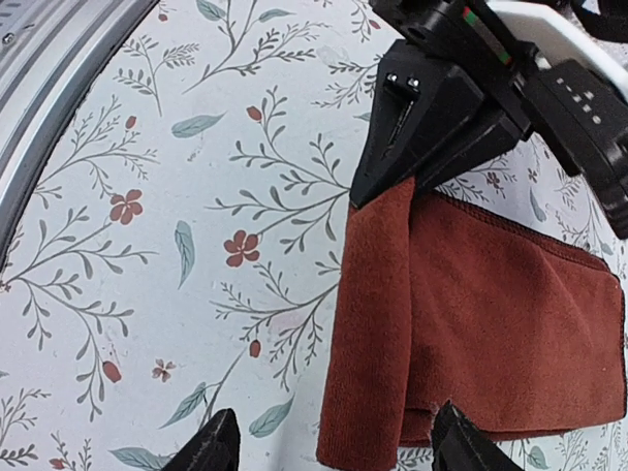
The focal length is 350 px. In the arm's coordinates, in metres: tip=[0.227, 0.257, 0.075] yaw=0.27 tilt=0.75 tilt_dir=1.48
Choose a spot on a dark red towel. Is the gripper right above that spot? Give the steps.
Dark red towel: at (482, 314)
Going straight down, the gripper lands at: (291, 390)
Gap right in the picture ≈ 0.108 m
Gap up in the picture ≈ 0.033 m
Picture right, in the arm's axes = (cos(yaw), sin(yaw)) = (cos(0.27), sin(0.27)) = (0.964, 0.267)
Picture up, in the arm's axes = (-sin(yaw), cos(yaw)) = (-0.267, 0.964)
Move = gap right × picture right + gap up × picture up = 0.108 × (0.964, 0.267) + 0.033 × (-0.267, 0.964) = (0.095, 0.061) m
Target = tip + move = (0.227, 0.257) + (0.095, 0.061) = (0.322, 0.318) m
Distance to move = √(0.095² + 0.061²) = 0.113 m
Lined up (within 0.02 m)? 0.113 ≥ 0.02, so no
